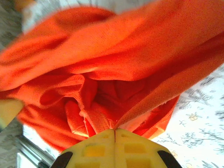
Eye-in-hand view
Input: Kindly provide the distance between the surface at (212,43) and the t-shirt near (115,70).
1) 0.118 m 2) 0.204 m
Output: 1
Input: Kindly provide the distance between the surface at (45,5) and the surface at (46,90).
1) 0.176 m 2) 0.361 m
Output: 2
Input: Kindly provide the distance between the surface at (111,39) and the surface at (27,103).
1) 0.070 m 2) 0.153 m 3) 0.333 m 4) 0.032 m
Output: 2
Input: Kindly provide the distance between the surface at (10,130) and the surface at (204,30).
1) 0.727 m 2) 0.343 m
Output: 1
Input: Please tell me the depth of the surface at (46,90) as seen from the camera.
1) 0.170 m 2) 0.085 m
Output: 1
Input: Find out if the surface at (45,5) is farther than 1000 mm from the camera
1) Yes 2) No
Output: 2
